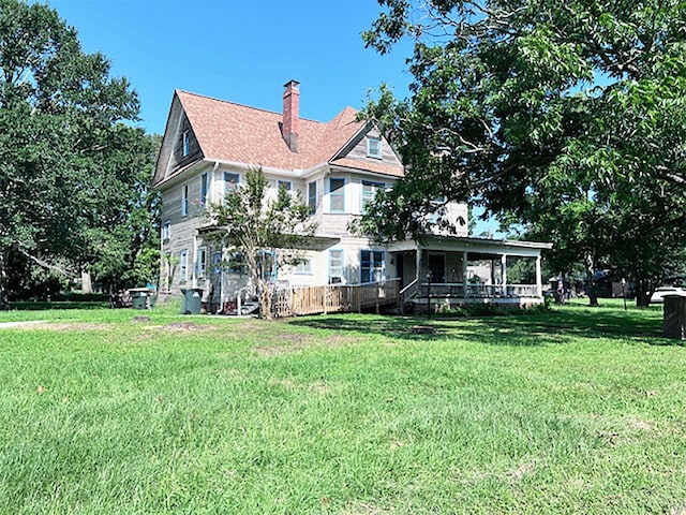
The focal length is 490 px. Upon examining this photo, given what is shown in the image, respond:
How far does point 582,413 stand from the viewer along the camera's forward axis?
438 cm

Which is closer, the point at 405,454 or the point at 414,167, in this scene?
the point at 405,454

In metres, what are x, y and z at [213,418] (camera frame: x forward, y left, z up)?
(4.02, 1.06, -1.33)

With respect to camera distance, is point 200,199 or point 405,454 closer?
point 405,454

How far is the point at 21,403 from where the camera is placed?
445 centimetres

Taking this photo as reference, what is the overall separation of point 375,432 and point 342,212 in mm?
17266

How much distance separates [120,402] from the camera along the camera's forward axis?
4504mm

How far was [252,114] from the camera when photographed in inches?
945

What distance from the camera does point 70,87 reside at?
27.0m

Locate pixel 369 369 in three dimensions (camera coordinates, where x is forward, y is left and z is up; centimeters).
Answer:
(632, -34, -144)

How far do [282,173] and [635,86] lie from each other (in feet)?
51.0

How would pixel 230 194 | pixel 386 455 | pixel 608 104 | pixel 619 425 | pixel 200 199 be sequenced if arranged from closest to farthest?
pixel 386 455, pixel 619 425, pixel 608 104, pixel 230 194, pixel 200 199

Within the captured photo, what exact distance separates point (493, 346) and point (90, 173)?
76.2ft

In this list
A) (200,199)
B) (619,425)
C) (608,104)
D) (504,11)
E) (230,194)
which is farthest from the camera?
(200,199)

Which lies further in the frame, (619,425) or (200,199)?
(200,199)

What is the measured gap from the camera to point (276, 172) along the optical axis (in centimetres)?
2123

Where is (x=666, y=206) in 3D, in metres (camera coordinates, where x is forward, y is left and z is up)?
(13.90, -9.17, 1.45)

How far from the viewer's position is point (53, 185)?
22.7 meters

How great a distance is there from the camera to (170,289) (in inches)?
936

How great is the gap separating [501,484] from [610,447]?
1.17m

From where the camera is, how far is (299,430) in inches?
148

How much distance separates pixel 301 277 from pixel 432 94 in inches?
412

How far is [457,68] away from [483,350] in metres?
6.87
